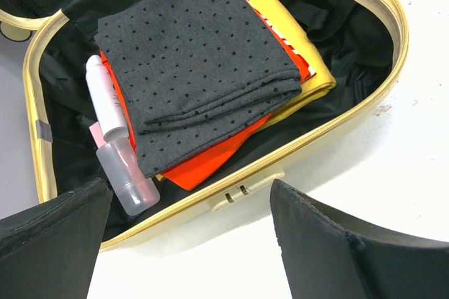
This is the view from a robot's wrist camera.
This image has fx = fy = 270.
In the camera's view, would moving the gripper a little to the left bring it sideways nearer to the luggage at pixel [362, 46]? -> no
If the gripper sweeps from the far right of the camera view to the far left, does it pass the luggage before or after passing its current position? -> before
